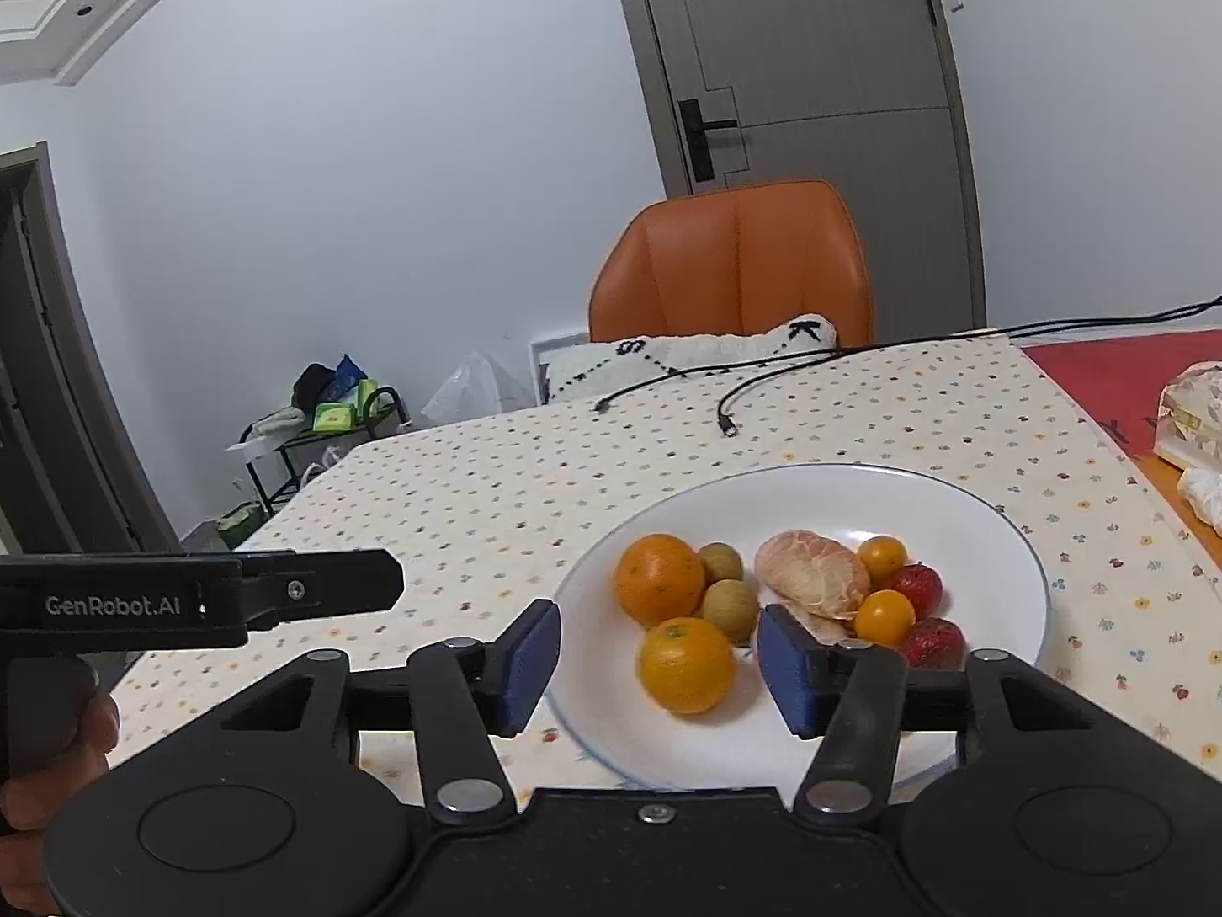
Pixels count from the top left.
### Let me check the distance from the larger orange seen at (660, 578) to the smaller orange seen at (687, 664).
a. 5cm
b. 4cm
a.

### Let me check the distance from the white plate seen at (959, 515) to the peeled citrus seen at (811, 574).
a. 8cm
b. 16cm
a.

### Tell me which of the smaller orange seen at (687, 664) and the larger orange seen at (660, 578) sits nearer to the lens.
a. the smaller orange
b. the larger orange
a.

### What depth would a depth sensor at the camera report for the peeled citrus seen at (811, 574)?
a. 26cm
b. 231cm
c. 54cm
d. 112cm
a.

